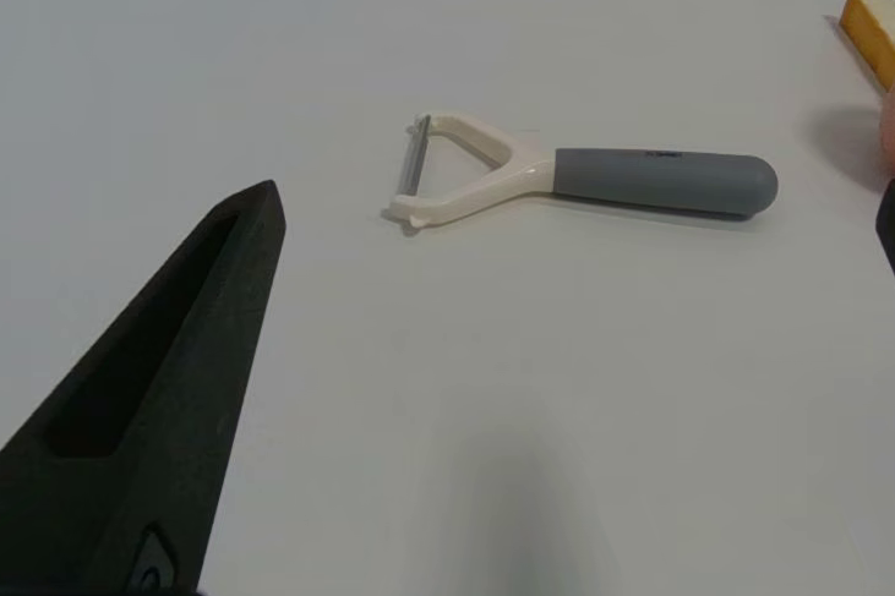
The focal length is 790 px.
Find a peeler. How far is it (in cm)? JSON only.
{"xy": [719, 185], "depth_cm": 29.2}
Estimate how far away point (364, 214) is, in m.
0.284
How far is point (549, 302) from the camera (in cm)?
25.9
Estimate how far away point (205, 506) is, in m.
0.087
